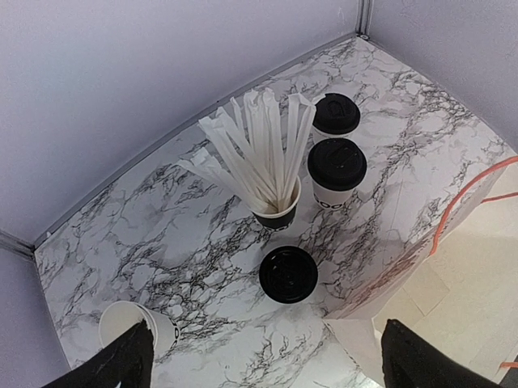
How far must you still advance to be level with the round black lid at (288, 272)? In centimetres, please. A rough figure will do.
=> 27 centimetres
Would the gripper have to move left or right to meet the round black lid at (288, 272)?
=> right
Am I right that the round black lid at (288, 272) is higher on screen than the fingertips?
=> yes
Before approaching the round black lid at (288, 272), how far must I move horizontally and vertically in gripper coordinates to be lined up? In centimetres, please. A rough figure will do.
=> right by 4 centimetres / down by 19 centimetres
